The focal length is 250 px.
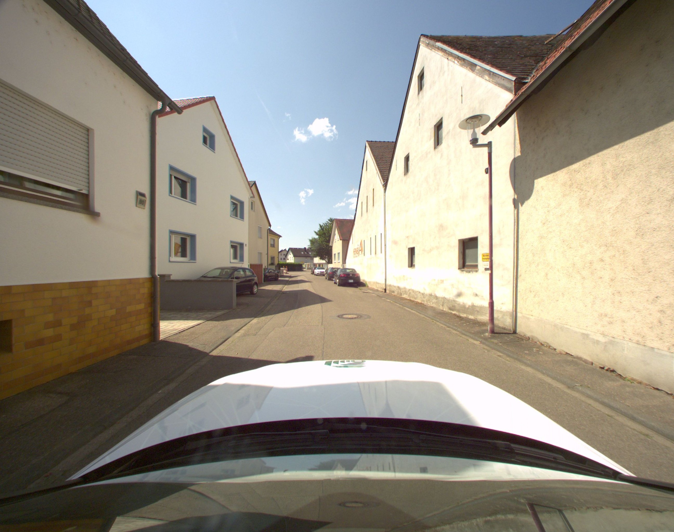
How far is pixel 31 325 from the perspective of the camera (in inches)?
122

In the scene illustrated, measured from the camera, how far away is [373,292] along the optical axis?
14.8 m

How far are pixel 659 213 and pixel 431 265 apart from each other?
252 inches

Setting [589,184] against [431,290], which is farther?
[431,290]

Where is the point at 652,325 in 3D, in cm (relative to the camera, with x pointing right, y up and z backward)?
(390, -75, -316)

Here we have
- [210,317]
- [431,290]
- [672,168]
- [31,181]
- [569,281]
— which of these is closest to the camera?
[672,168]

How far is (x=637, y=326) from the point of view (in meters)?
3.32

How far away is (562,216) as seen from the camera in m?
4.49

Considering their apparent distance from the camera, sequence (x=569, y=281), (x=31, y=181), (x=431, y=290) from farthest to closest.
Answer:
(x=431, y=290) > (x=569, y=281) > (x=31, y=181)

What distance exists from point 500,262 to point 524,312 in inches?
50.6

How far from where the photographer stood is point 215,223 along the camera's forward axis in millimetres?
14214

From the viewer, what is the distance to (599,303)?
12.5 ft

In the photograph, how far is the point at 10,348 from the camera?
2.95 meters

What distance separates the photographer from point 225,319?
734 cm

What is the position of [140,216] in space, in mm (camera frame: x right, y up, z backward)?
(-3839, 908, -4810)

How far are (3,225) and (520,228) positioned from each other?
8.23 metres

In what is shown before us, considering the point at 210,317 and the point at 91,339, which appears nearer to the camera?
the point at 91,339

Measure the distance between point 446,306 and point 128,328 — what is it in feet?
27.3

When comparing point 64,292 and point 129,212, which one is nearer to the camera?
point 64,292

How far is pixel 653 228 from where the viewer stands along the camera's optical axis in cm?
317

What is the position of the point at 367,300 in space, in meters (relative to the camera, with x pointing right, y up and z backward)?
(1.14, -1.56, -11.10)

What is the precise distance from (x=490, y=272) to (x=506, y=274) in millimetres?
513

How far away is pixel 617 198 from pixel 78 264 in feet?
25.7
